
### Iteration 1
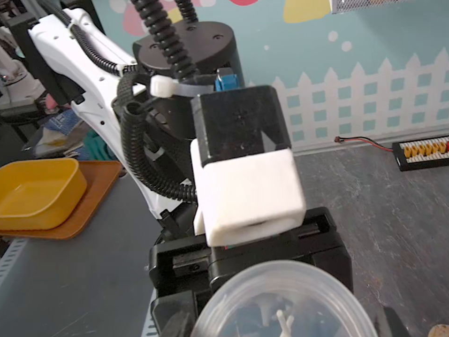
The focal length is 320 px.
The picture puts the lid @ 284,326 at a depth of 3.6 inches.
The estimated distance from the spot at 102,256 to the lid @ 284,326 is 25.9 inches.
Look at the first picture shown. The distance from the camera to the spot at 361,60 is 25.7 inches.
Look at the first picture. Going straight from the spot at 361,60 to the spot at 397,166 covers 9.1 inches.

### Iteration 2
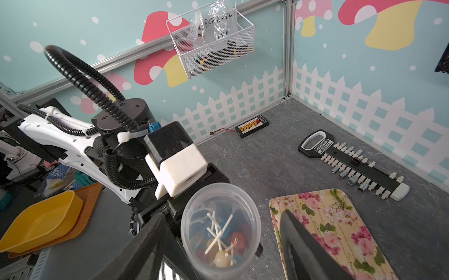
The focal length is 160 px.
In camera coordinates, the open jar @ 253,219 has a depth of 4.6 inches.

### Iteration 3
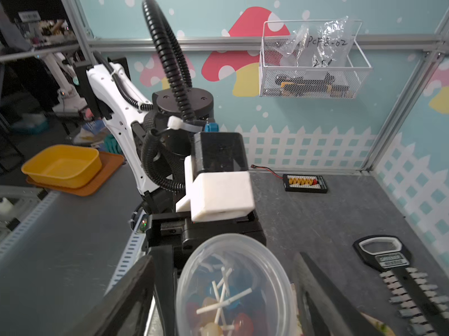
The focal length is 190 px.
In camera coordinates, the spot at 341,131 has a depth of 29.0 inches.
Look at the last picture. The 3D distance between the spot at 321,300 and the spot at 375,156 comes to 35.8 inches.
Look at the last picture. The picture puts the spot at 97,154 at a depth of 29.0 inches.
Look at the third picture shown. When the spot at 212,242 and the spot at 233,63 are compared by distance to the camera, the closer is the spot at 212,242.
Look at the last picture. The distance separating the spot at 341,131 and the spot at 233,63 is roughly 19.0 inches.
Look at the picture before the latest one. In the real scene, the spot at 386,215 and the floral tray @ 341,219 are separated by 4.2 inches, point to point.
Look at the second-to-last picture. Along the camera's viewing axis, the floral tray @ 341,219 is 17.1 inches out.
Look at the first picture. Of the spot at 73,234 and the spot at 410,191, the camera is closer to the spot at 410,191.
